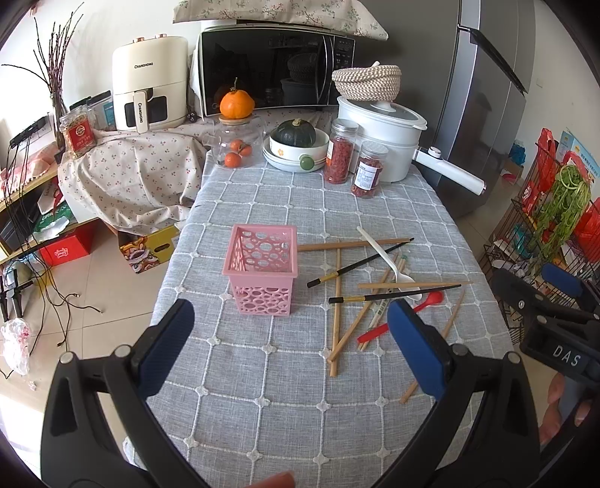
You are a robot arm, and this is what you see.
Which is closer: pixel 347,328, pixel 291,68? pixel 347,328
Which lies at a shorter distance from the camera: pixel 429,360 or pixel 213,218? pixel 429,360
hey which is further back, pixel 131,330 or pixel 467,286 pixel 131,330
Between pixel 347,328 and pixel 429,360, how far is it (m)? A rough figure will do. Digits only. 0.24
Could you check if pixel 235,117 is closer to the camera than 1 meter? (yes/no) yes
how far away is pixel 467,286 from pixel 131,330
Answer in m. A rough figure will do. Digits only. 0.86
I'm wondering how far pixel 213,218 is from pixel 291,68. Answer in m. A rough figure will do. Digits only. 0.47
